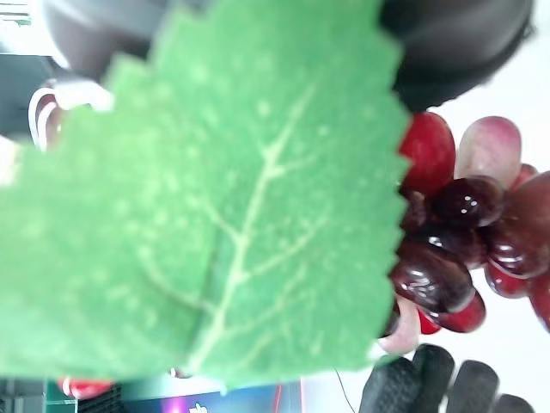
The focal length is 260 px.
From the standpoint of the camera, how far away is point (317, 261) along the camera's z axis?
0.201 feet

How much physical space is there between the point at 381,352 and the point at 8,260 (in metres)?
0.13

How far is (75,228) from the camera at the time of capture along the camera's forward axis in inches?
2.92

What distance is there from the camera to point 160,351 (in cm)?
6.1

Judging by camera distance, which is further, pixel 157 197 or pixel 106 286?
pixel 106 286

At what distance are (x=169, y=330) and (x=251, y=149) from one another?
0.05m

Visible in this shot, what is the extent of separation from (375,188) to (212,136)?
39 millimetres

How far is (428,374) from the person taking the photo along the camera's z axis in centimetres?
12.1

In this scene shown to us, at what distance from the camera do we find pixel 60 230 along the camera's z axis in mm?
75

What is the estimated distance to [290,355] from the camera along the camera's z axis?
0.07 m

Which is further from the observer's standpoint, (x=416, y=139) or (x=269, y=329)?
(x=416, y=139)

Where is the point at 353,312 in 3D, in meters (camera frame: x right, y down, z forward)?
(0.020, 0.026, 0.068)

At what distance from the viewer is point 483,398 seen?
0.10m

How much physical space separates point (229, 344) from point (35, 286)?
0.208ft

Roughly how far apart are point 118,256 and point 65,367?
29mm

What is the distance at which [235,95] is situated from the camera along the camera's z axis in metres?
0.05

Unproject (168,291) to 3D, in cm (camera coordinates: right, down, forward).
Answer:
(-2.2, 1.6, 5.3)

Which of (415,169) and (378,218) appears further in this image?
(415,169)

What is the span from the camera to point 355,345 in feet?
0.23

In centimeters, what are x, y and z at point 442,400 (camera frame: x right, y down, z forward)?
(7.5, 8.4, 11.5)
